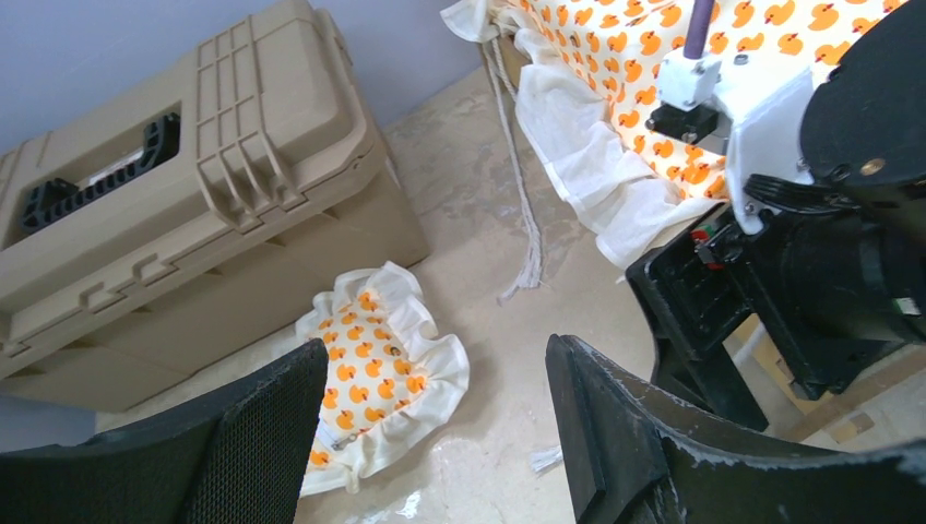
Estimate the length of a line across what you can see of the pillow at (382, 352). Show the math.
Real size: about 18.3 cm
Endpoints: (380, 269), (385, 466)
Apparent size = sqrt((385 - 380)^2 + (466 - 269)^2) = 197 px
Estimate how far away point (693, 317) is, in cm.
20.4
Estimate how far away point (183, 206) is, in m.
0.341
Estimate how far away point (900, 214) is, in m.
0.112
